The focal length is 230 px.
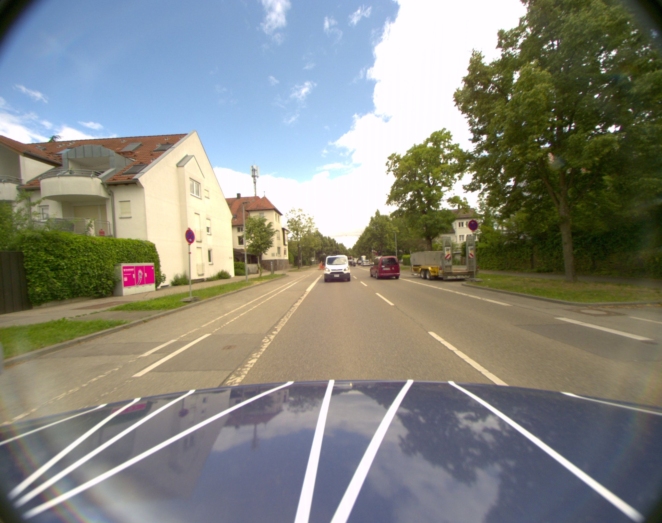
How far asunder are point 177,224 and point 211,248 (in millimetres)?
4644

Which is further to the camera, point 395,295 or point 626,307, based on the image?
point 395,295

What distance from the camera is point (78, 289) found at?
960cm

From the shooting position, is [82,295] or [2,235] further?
[82,295]

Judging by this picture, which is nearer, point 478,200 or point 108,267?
point 108,267

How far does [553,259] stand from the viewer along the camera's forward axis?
14.3 meters

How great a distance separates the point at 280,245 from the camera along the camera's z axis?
43.1 m

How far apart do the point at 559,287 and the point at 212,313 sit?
13.6m

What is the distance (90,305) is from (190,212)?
9.63 m

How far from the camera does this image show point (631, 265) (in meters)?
10.4

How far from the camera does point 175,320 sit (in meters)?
7.25

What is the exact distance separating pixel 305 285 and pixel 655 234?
16728mm

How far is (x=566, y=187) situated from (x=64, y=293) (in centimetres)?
2055

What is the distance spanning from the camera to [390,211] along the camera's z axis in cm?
6324

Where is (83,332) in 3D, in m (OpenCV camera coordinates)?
(-5.96, 1.62, 5.56)

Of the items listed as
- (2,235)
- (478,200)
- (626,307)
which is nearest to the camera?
(626,307)

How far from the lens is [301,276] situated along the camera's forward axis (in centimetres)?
2669

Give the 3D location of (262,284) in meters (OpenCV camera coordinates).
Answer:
(-5.18, 1.49, 17.25)

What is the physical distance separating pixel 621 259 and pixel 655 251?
1.17m

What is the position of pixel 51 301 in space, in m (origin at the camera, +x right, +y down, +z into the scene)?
(-10.72, 1.41, 8.87)

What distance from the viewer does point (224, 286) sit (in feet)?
49.8

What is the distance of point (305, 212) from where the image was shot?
4386cm

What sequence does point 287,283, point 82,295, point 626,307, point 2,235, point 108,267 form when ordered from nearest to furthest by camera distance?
point 626,307, point 2,235, point 82,295, point 108,267, point 287,283
